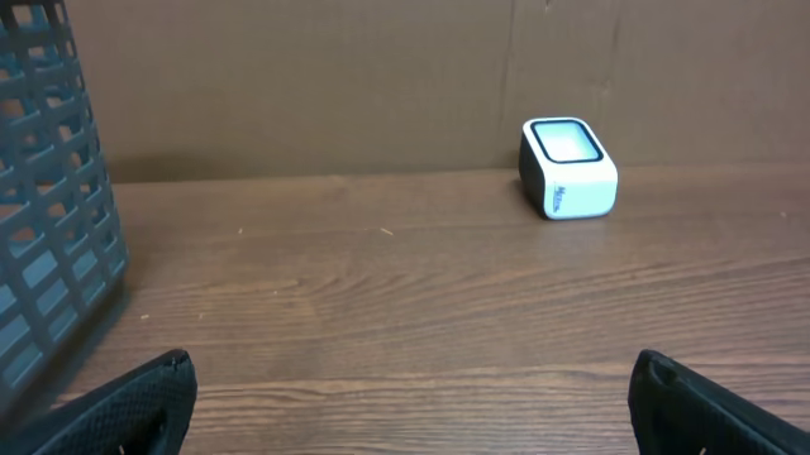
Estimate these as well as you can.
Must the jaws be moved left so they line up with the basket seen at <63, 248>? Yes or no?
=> Yes.
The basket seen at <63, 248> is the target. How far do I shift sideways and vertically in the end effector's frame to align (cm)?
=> 24 to the left, then 7 down
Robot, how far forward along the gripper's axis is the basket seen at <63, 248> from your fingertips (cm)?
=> 18
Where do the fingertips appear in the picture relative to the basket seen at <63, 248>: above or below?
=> Below.
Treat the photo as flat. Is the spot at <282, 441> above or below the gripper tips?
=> Below.
